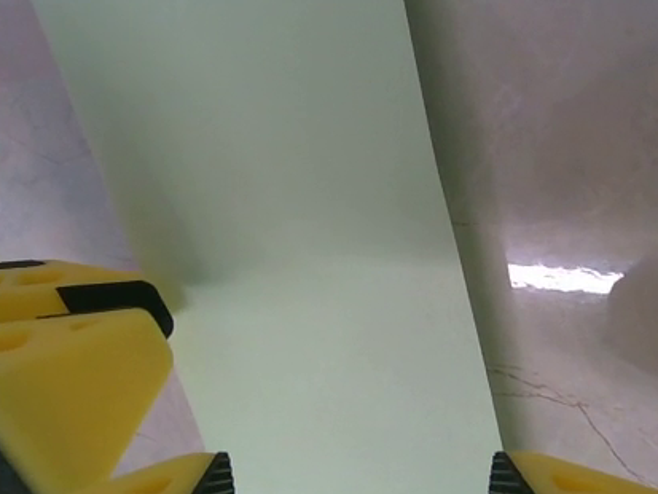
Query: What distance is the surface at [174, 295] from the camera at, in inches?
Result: 7.2 inches
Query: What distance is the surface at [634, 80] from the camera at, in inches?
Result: 3.2 inches
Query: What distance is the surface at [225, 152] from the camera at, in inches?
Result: 5.5 inches
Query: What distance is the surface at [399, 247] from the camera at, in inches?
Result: 4.7 inches
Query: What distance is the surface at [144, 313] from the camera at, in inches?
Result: 5.2 inches
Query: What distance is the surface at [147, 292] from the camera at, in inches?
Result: 6.0 inches
